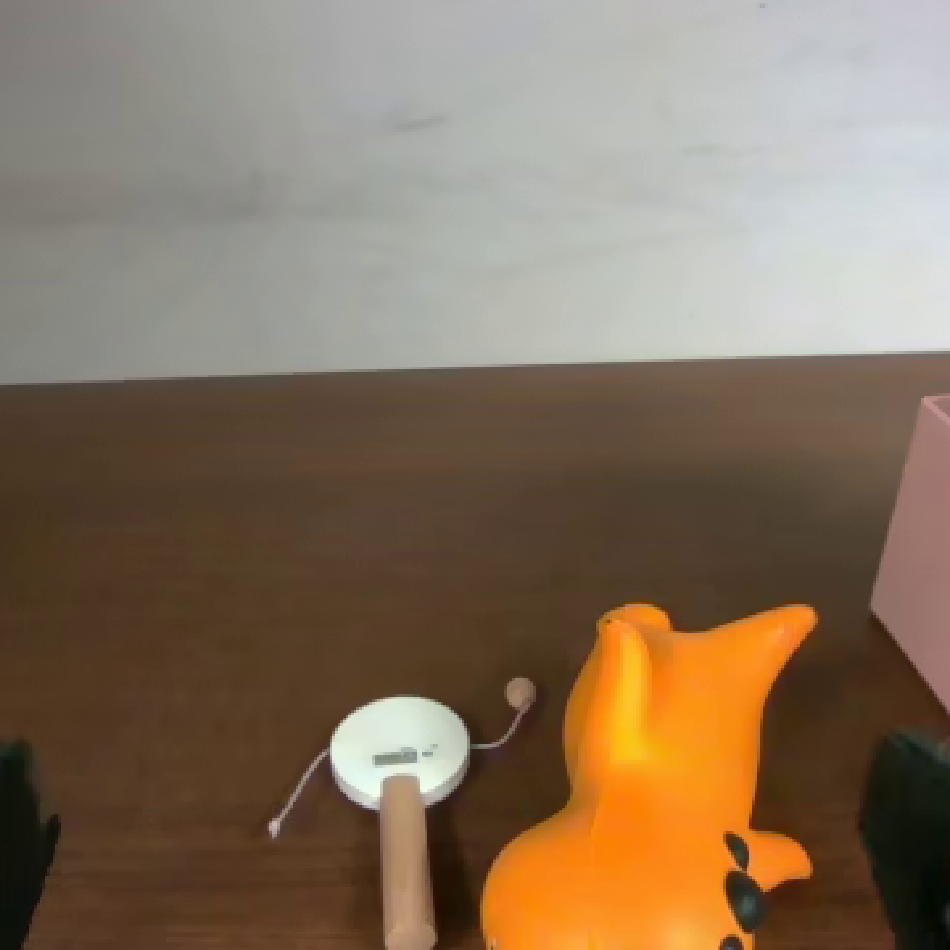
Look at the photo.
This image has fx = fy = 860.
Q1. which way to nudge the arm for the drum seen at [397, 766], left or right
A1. It's left for the drum seen at [397, 766].

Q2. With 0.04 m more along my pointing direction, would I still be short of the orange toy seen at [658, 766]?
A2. yes

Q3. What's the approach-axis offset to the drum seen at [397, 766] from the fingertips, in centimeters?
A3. The drum seen at [397, 766]: 15.4 cm.

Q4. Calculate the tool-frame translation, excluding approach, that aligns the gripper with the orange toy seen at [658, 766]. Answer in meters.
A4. You'd move 0.053 m to the right and 0.100 m down.

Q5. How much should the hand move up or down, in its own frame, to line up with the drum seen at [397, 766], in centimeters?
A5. The TCP, moving up or down in the gripper's own frame to center on the drum seen at [397, 766], needs to go 15.0 cm down.

